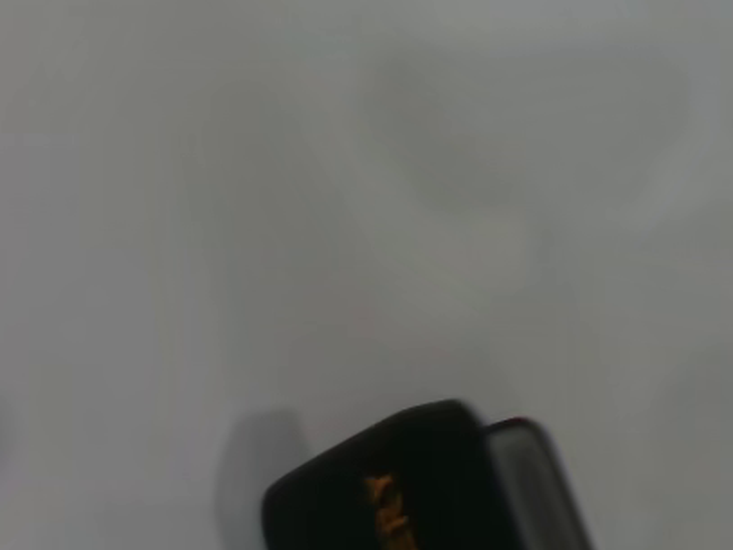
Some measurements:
| point column 681, row 522 depth from viewpoint | 30.4 centimeters |
| point column 171, row 498 depth value | 28.0 centimeters |
| camera range to point column 249, row 190 | 31.3 centimeters |
| point column 20, row 532 depth value | 27.0 centimeters |
| camera depth of point column 244, row 381 | 29.3 centimeters |
| closer to viewer point column 663, row 518 vs point column 530, row 29 | Point column 663, row 518 |
| Euclidean distance point column 681, row 522 to point column 530, row 29 | 15.8 centimeters |
